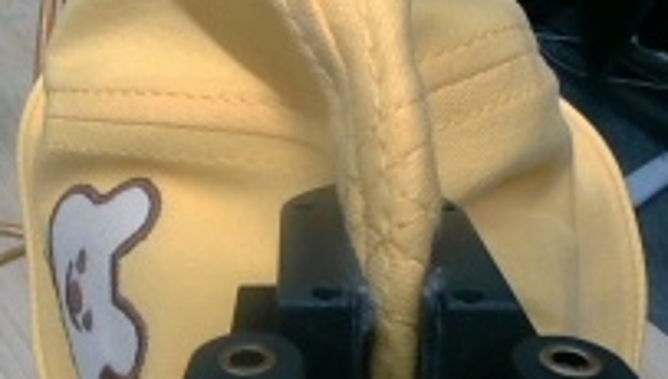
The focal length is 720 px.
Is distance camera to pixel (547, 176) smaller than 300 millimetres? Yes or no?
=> Yes.
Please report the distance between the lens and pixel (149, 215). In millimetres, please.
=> 126 millimetres.
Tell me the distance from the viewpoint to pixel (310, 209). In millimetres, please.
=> 104 millimetres.
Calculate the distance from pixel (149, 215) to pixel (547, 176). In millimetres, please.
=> 78 millimetres.
